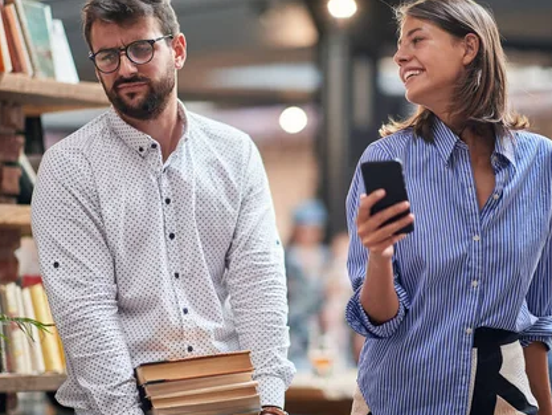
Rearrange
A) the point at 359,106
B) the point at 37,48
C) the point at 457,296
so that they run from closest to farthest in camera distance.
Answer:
the point at 457,296 → the point at 37,48 → the point at 359,106

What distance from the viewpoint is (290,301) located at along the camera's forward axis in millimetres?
7829

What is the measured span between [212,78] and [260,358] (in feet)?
40.7

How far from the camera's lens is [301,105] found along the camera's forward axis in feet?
50.6

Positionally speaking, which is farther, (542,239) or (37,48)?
(37,48)

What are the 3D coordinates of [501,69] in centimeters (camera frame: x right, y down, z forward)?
(46, -28, 229)

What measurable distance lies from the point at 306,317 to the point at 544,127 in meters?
7.83

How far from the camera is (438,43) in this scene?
2225mm

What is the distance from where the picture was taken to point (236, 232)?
2.49 m

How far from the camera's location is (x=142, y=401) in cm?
228

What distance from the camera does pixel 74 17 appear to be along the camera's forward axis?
464 inches

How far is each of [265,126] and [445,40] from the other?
14981mm

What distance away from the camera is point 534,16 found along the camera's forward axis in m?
10.6

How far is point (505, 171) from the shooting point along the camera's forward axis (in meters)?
2.20

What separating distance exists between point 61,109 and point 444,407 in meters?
1.87

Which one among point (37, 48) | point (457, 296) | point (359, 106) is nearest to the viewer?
point (457, 296)

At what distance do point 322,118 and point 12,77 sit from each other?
6.81m

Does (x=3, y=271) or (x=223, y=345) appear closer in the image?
(x=223, y=345)

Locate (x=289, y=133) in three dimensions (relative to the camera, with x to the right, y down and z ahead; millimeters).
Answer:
(200, -1117, 16872)

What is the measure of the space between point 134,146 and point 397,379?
764 millimetres

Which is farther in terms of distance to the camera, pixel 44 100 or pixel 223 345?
pixel 44 100

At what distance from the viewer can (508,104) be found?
230 cm

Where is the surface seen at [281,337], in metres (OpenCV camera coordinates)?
(0.01, 0.28, 2.45)
